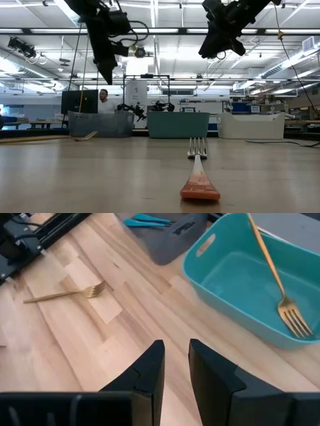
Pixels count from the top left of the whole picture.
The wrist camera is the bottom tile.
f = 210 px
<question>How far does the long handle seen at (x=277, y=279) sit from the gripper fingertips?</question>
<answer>Around 27.1 cm</answer>
